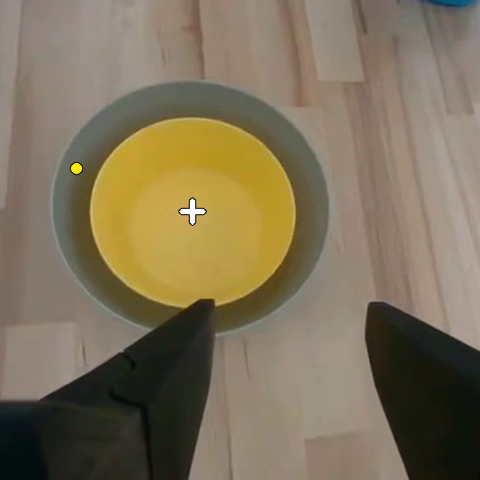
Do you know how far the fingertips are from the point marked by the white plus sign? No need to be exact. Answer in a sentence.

Distance from the claw tips to the point marked by the white plus sign is estimated at 8 in.

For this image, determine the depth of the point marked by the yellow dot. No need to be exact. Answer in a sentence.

The point marked by the yellow dot lies at roughly 10 in from the camera.

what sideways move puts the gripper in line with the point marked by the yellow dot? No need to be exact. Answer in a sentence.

The lateral offset of the point marked by the yellow dot from the gripper fingertips is 5 in left.

